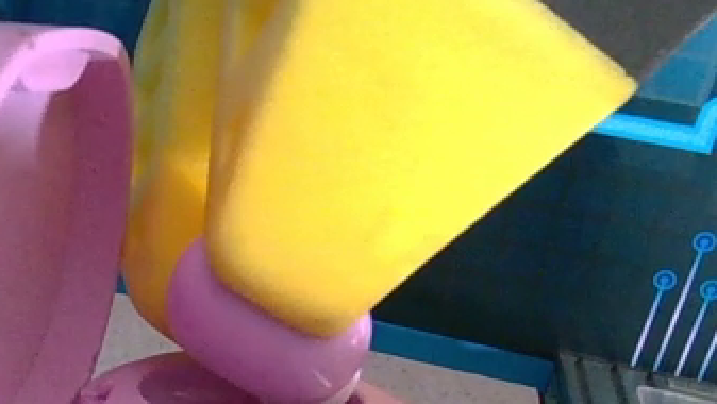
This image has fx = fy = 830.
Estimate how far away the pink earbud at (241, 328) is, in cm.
8.0
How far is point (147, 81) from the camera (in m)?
0.12
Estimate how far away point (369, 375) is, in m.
0.66
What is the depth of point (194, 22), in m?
0.11
